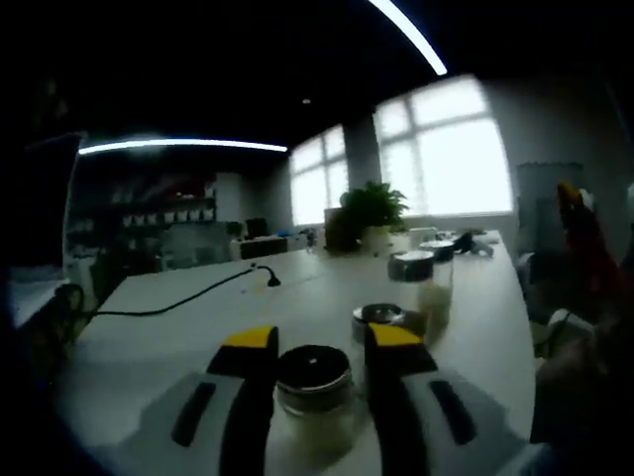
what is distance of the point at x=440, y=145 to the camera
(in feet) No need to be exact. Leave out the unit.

7

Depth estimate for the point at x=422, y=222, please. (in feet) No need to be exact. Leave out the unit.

8

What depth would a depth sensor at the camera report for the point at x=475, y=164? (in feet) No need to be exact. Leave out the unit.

6

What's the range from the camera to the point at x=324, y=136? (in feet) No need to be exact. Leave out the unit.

12

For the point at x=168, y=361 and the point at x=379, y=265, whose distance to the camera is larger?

point at x=379, y=265

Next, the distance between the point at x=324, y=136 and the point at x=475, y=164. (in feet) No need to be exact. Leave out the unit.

9

